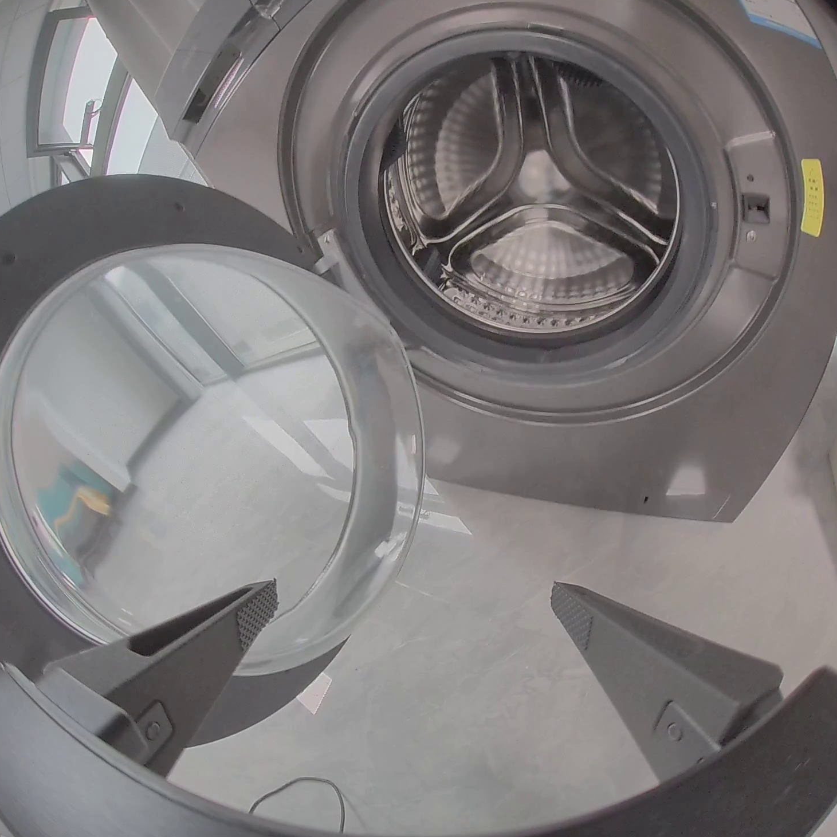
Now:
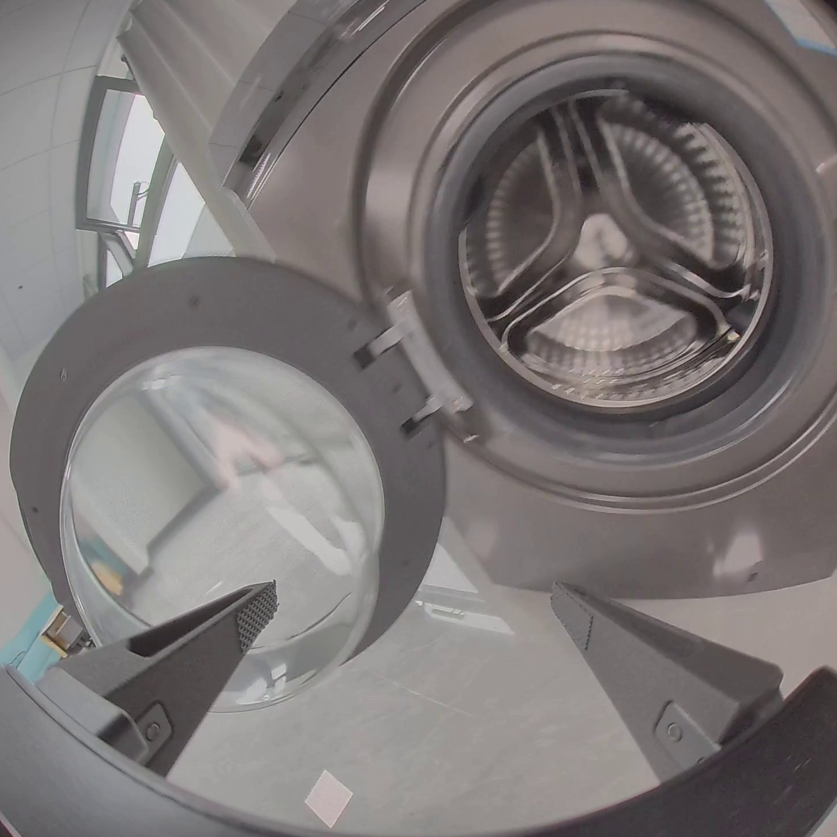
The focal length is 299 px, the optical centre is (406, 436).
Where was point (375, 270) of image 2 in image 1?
[306, 209]
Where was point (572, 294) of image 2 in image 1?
[514, 223]
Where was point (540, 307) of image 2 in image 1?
[482, 232]
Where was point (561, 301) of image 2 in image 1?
[502, 228]
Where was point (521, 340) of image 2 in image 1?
[465, 260]
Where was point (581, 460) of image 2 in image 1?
[480, 376]
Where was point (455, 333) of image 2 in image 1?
[371, 264]
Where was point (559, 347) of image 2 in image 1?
[500, 270]
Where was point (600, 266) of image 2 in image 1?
[543, 199]
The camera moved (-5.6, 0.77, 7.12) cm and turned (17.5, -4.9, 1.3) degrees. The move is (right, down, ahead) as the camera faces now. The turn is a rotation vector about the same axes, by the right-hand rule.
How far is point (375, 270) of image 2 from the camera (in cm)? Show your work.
Same point in image 1: (306, 209)
Lens distortion: too large to triangulate
Estimated depth ≈ 25.5 cm
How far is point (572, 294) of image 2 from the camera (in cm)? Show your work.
Same point in image 1: (514, 223)
Lens distortion: too large to triangulate
Estimated depth ≈ 41.8 cm
